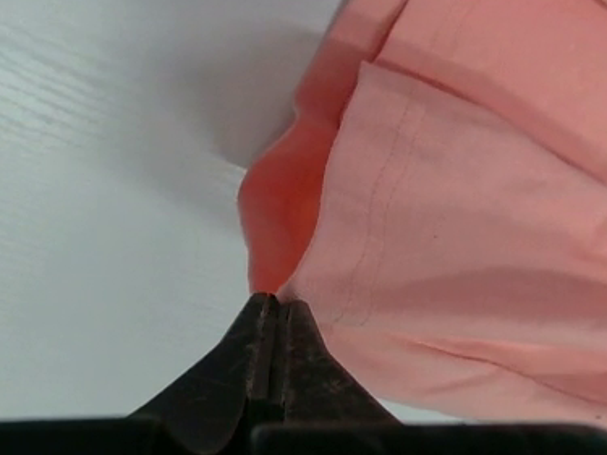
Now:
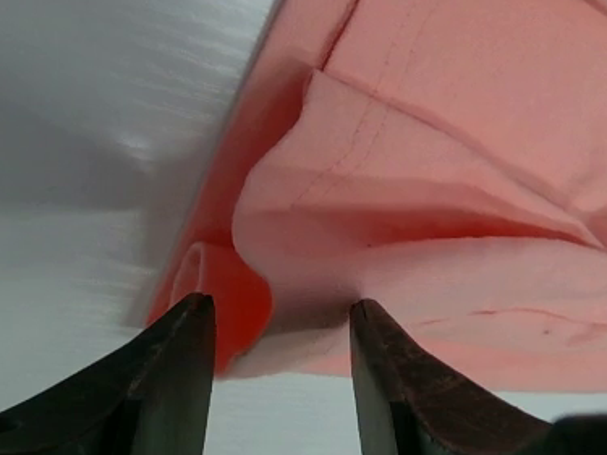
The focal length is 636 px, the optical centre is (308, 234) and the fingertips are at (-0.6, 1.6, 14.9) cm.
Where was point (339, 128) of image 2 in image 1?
[385, 101]
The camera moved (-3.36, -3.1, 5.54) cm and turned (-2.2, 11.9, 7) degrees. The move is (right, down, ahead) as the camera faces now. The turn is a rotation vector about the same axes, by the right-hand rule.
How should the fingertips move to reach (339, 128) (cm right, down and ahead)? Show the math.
In image 1: (385, 101)
Lens distortion: small
Corrected for the turn = (385, 101) rotated by (2.2, -11.9, -7) degrees = (234, 75)
Disparity in x = 234 − 339 = -105 px
Pixels from centre = 234 − 308 = -74 px
Depth = (focal length × move right − pixels from centre × move ahead) ÷ disparity = (636 × (-3.36) − (-74) × 5.54) ÷ (-105) = (-2136.96 − (-409.96)) ÷ (-105) = -1727 ÷ (-105) = 16.4 cm
Right of the camera = (x − centre x) × depth ÷ focal length = (339 − 308) × 16.4 ÷ 636 = 0.8 cm
Down from the camera = (y − centre y) × depth ÷ focal length = (128 − 234) × 16.4 ÷ 636 = -2.7 cm
From the fingertips = (right, down, depth) − fingertips = (0.8, -2.7, 16.4) − (-0.6, 1.6, 14.9) = (1.4, -4.3, 1.5) cm
If I closed now, would that point be between the fingertips? no
